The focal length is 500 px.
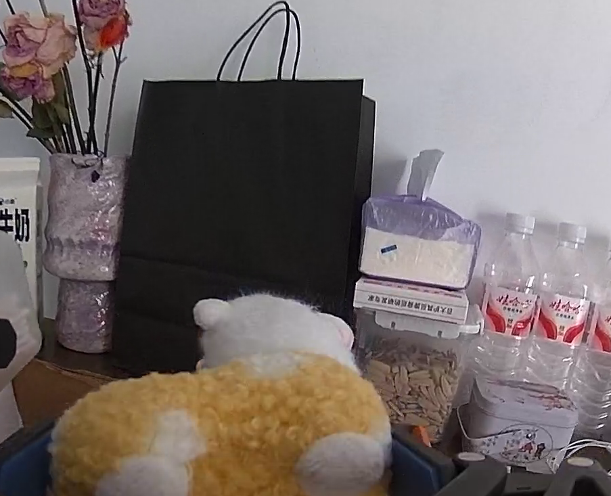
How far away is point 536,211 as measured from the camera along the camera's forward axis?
1.688 ft

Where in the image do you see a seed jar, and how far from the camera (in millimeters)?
[411, 381], 443 millimeters

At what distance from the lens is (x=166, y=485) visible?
92 mm

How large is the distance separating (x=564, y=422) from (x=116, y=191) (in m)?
0.518

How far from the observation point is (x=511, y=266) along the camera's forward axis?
1.638ft

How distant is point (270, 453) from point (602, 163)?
0.536 metres

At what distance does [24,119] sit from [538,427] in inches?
25.20

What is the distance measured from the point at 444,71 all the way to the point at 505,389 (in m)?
0.340

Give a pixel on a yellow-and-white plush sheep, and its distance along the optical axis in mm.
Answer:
(225, 442), 104 mm

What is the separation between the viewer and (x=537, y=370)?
18.84 inches

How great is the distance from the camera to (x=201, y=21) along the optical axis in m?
0.593

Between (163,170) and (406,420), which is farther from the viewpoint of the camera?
(163,170)

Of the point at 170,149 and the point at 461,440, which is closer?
the point at 461,440

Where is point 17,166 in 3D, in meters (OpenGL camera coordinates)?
(-0.334, 0.105, -0.522)

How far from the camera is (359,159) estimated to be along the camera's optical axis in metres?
0.448

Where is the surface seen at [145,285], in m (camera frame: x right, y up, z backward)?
(-0.171, -0.040, -0.522)

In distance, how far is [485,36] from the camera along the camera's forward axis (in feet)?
1.681

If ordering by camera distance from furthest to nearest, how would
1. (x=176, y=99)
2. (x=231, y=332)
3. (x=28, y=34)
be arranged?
(x=176, y=99), (x=28, y=34), (x=231, y=332)

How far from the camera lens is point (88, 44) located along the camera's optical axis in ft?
1.477
